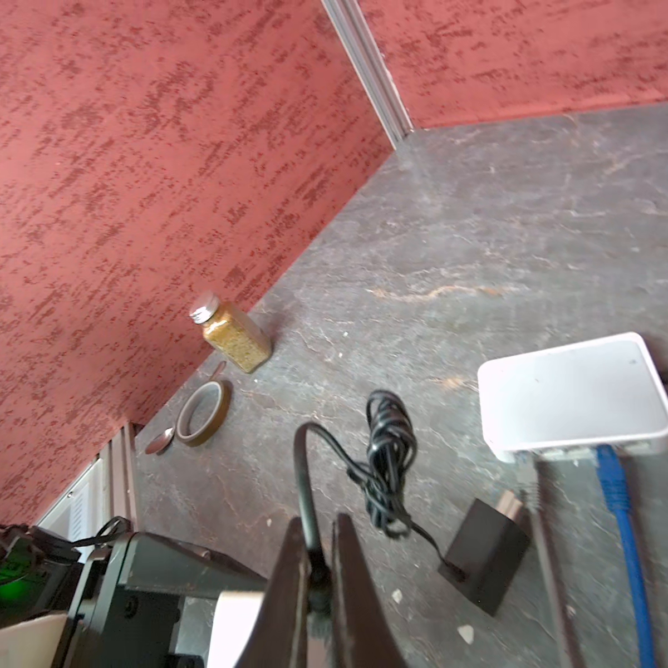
Prompt: To get to the tape roll, which way along the depth axis does the plug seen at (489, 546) move, closer to the camera or farther from it?
Response: farther

Prompt: For the tape roll, the stationary target, which direction must the plug be moved horizontally in the image?
Response: left

Prompt: As seen in the frame, should the tape roll be carried up or down to reach the plug?
Response: down

